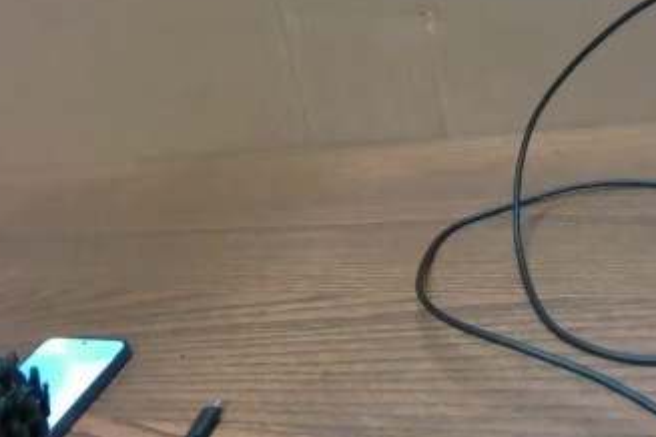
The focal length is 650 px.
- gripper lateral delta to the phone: 7.8 inches left
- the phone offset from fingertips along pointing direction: 10.3 inches
